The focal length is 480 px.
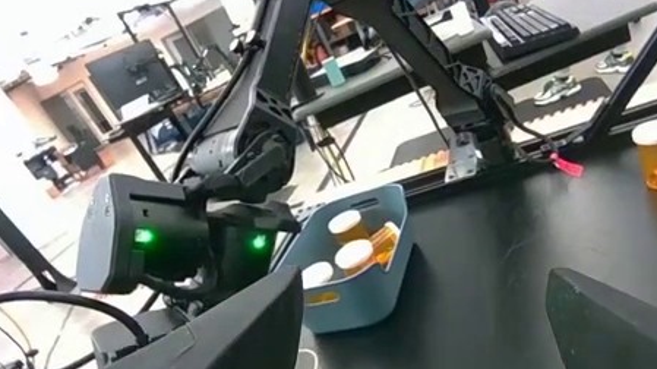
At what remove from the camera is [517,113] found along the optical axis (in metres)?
0.918

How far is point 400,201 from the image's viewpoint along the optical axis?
62.4 centimetres

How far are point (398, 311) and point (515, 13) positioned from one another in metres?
0.931

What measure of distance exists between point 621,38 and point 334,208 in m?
0.690

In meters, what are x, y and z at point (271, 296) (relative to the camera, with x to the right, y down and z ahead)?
(-0.010, 0.021, 0.088)

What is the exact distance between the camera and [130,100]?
163.38 inches

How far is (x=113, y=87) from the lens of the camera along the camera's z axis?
4.101m

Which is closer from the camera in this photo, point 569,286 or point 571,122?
point 569,286

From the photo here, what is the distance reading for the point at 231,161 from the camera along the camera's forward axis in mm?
354

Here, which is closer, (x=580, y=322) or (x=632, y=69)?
(x=580, y=322)

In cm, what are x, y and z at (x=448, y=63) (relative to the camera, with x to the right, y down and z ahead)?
(15.0, -15.0, 58.3)

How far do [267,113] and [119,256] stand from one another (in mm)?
145

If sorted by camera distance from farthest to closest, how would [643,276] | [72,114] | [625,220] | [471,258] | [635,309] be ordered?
[72,114], [471,258], [625,220], [643,276], [635,309]

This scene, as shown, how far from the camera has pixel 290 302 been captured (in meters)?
0.094

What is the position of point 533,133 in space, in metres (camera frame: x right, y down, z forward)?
(0.301, -0.074, 0.667)

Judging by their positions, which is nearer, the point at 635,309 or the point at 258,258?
the point at 635,309

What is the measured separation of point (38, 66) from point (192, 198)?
5.293 meters

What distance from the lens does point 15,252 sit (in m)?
3.796

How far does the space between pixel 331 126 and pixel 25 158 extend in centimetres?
474.9

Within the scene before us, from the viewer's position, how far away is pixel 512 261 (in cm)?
50.5

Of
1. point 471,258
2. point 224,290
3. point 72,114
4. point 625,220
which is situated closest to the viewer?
point 224,290

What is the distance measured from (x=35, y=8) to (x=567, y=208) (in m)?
5.335

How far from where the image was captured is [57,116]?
196.48 inches
